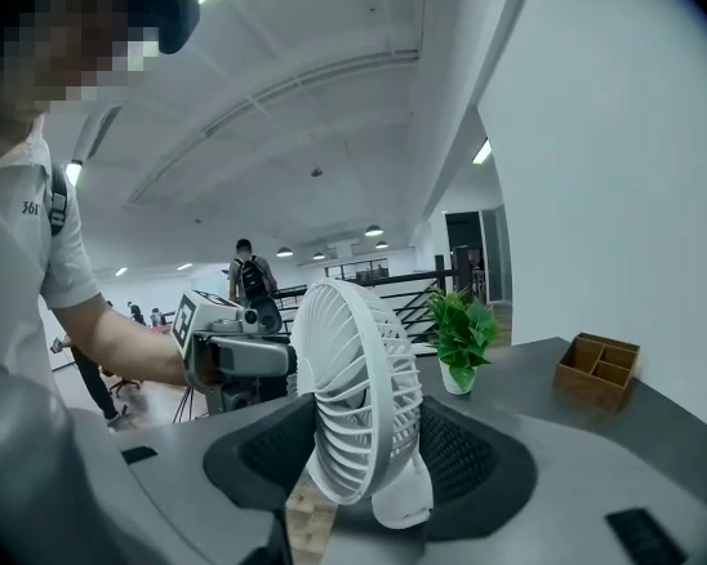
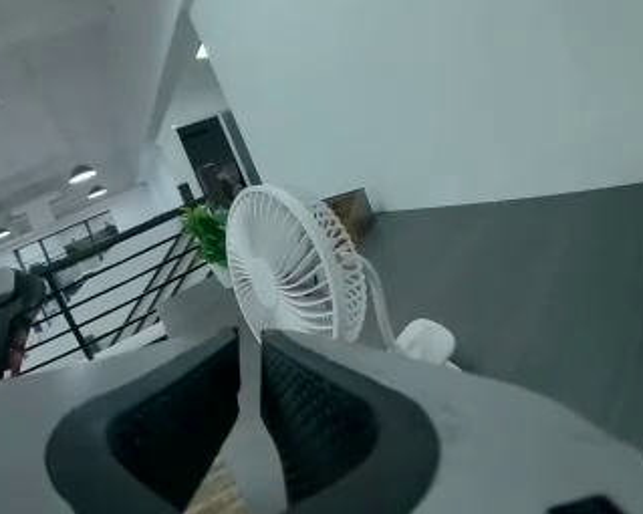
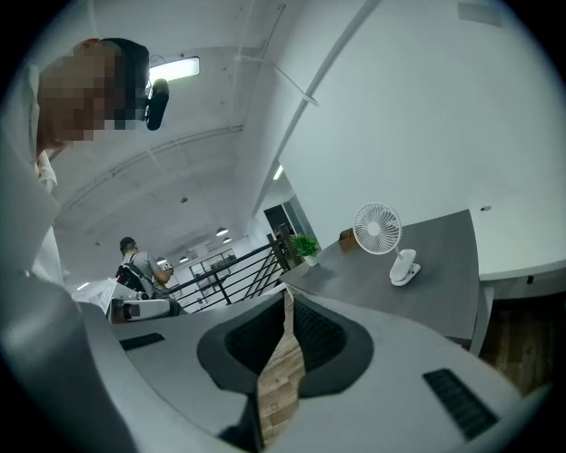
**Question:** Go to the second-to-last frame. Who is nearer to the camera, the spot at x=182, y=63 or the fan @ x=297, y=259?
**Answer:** fan @ x=297, y=259

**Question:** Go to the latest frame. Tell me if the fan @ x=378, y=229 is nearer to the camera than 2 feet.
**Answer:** yes

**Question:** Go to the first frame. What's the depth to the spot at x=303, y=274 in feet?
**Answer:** 19.3

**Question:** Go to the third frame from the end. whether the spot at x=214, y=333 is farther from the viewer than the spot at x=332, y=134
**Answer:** no

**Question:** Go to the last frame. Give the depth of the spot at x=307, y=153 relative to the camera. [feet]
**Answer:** 4.6

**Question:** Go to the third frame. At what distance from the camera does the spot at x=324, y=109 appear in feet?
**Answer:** 3.2

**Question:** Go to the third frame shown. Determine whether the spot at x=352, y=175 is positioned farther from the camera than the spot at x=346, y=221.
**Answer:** no

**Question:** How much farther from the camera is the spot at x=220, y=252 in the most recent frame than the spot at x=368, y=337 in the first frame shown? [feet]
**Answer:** 17.4

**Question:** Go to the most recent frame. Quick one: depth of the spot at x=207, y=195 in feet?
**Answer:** 14.8

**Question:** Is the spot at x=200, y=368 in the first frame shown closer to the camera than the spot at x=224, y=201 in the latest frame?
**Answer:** yes

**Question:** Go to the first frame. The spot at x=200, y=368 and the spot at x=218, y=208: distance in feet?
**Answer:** 18.8

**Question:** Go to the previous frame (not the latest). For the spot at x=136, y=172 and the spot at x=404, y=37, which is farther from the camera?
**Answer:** spot at x=136, y=172

